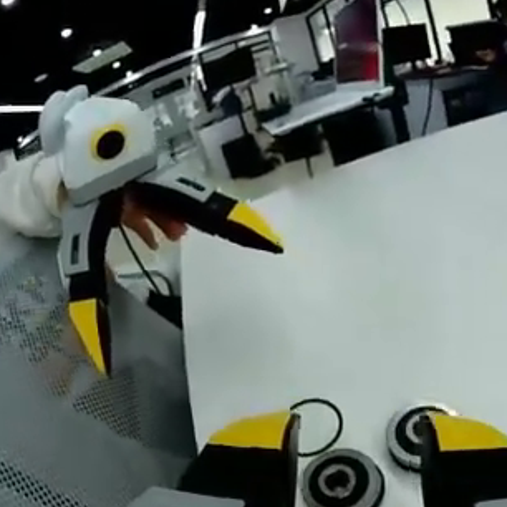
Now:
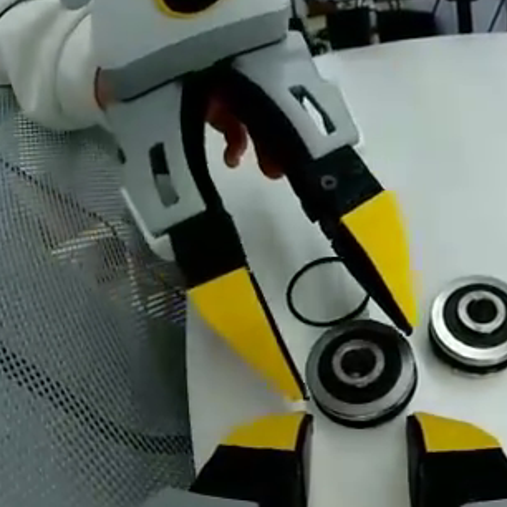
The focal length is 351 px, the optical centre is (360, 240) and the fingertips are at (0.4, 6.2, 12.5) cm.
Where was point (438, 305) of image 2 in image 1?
[391, 429]
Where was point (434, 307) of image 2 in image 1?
[389, 431]
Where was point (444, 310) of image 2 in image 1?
[396, 433]
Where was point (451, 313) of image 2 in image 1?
[402, 434]
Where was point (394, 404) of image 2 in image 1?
out of view
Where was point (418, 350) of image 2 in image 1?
[383, 462]
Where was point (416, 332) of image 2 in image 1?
[380, 447]
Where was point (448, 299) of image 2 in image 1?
[399, 422]
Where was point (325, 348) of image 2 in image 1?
[312, 473]
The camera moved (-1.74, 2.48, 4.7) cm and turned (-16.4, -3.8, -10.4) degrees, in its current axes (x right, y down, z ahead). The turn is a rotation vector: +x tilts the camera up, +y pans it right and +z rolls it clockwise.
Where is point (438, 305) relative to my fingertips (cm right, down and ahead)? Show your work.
Match in image 1: (391, 429)
Lens distortion: noticeable, but triangulation still works here
Corrected for the turn = (391, 429) rotated by (16.4, 3.8, 10.4) degrees = (387, 319)
Shift in x = 387 − 438 = -51 px
Pixels from centre = 387 − 360 = 27 px
Depth = (focal length × move right − pixels from centre × move ahead) ÷ shift = (351 × (-1.74) − 27 × 4.7) ÷ (-51) = (-610.74 − 126.9) ÷ (-51) = -737.64 ÷ (-51) = 14.5 cm
Right of the camera = (x − centre x) × depth ÷ focal length = (438 − 360) × 14.5 ÷ 351 = 3.2 cm
Down from the camera = (y − centre y) × depth ÷ focal length = (305 − 240) × 14.5 ÷ 351 = 2.7 cm
Offset = (right, down, depth) − fingertips = (3.2, 2.7, 14.5) − (0.4, 6.2, 12.5) = (2.8, -3.5, 2.0) cm
If I closed now, would that point be between the fingertips? no
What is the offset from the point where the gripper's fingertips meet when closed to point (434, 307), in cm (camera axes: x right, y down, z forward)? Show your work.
Match in image 1: (389, 431)
Lens distortion: too large to triangulate
Depth ≈ 14.0 cm
Right of the camera ≈ 3.1 cm
Down from the camera ≈ 2.7 cm
Offset = (right, down, depth) − fingertips = (3.1, 2.7, 14.0) − (0.4, 6.2, 12.5) = (2.7, -3.5, 1.5) cm
If I closed now, would that point be between the fingertips? no
